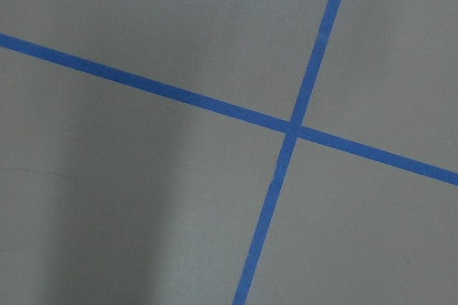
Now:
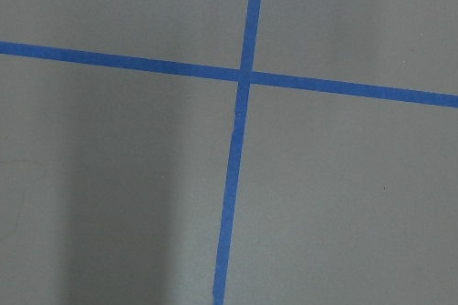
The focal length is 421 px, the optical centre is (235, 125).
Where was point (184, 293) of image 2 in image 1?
out of view
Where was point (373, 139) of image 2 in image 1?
[407, 213]
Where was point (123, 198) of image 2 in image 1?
[150, 229]
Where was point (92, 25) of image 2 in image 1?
[151, 52]
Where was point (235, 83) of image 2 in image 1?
[282, 134]
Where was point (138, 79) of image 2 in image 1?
[187, 113]
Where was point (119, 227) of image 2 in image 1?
[140, 256]
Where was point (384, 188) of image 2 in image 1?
[408, 262]
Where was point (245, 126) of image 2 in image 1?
[285, 178]
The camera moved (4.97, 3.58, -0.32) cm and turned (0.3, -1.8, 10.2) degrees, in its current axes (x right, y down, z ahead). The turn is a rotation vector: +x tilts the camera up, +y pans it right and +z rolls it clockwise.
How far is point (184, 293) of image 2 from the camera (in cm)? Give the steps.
In image 1: out of view, so can't triangulate
Estimated depth ≈ 34.8 cm
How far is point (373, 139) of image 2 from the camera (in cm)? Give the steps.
In image 1: (407, 213)
Lens distortion: small
Corrected for the turn = (407, 213) rotated by (-0.3, 1.8, -10.2) degrees = (436, 183)
Disparity in x = 436 − 373 = 63 px
Pixels from centre = 436 − 235 = 201 px
Depth = (focal length × move right − pixels from centre × move ahead) / disparity = (421 × 4.97 − 201 × (-0.32)) / 63 = (2092.37 − (-64.32)) / 63 = 2156.69 / 63 = 34.2 cm
